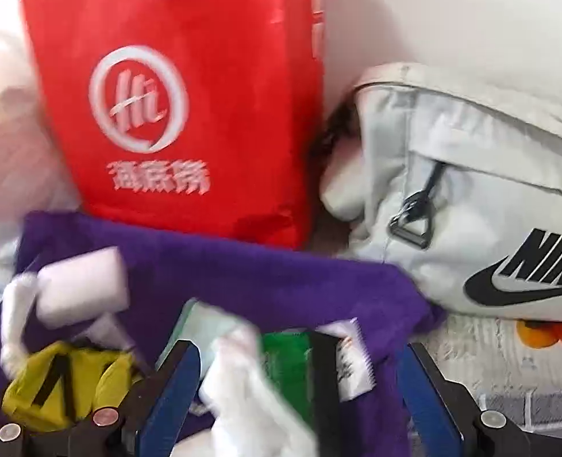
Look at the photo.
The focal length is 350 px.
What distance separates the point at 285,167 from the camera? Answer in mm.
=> ~248 mm
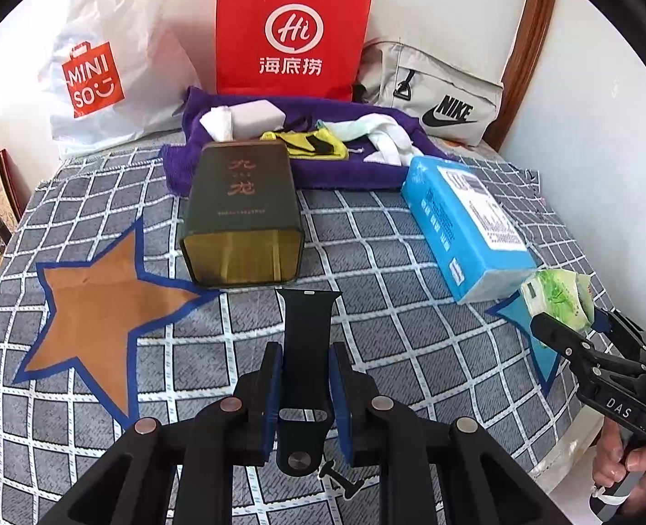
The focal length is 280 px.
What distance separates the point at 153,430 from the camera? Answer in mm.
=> ~55 mm
